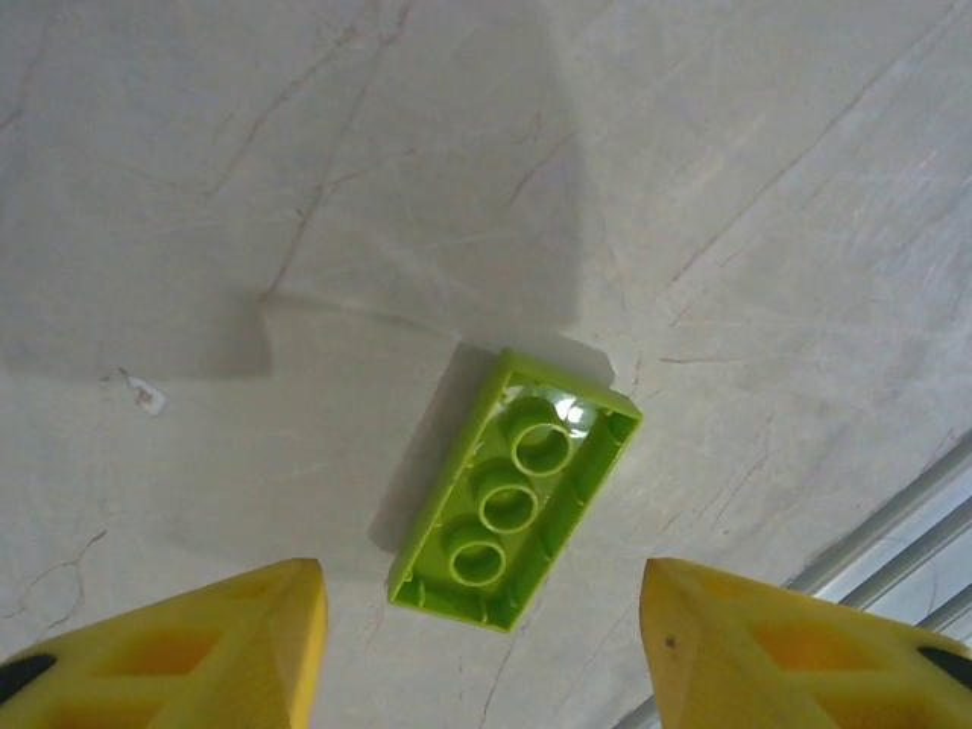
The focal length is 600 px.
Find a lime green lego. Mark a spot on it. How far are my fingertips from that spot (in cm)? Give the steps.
Where the fingertips would meet: at (482, 592), depth ≈ 9.3 cm
Lime green lego: at (541, 441), depth ≈ 12.7 cm
Forward = object depth - fingertip depth = 12.7 - 9.3 = 3.4 cm
Right of the fingertips ≈ 1.3 cm
Down from the fingertips ≈ -1.9 cm
Straight-line distance = √(forward² + right² + down²) = √(3.4² + 1.3² + (-1.9)²) = 4.1 cm
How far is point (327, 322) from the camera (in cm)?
12.1
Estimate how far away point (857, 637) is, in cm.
6.6
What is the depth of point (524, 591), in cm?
13.9
